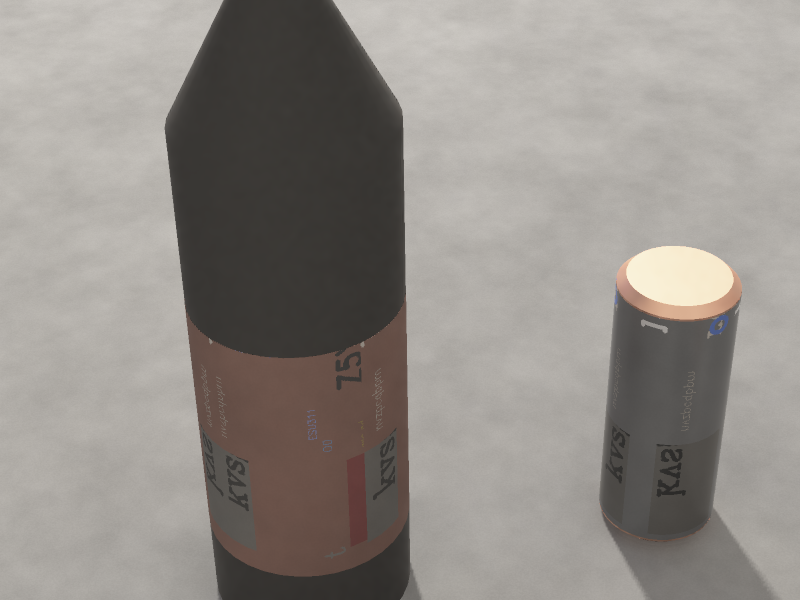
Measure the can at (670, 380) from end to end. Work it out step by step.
Physical size ≈ 13.8 cm
Edge pixels: (658, 540), (682, 246)
Apparent size = √((682 - 658)² + (540 - 246)²) = 295 px
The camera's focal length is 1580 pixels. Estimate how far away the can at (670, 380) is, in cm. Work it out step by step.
Distance = focal length · physical size / apparent size = 1580 · 13.8 / 295 = 73.9 cm
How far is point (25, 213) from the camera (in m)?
0.97
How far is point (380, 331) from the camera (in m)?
0.60
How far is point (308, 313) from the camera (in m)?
0.58
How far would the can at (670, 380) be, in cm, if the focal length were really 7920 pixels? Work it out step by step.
Distance = focal length · physical size / apparent size = 7920 · 13.8 / 295 = 370.5 cm
